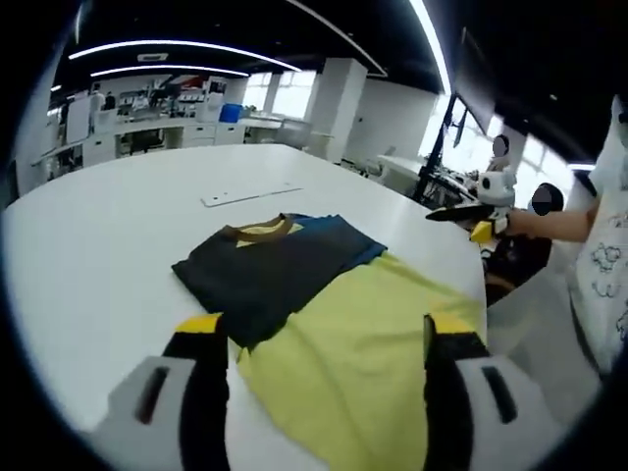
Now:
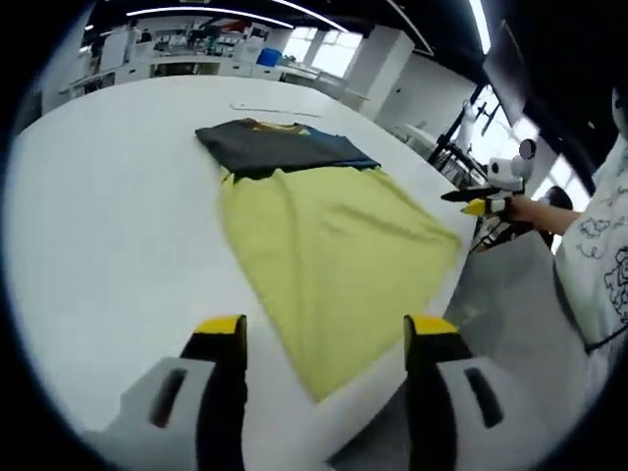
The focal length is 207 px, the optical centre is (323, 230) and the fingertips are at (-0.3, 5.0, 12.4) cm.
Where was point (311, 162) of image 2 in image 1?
[320, 281]
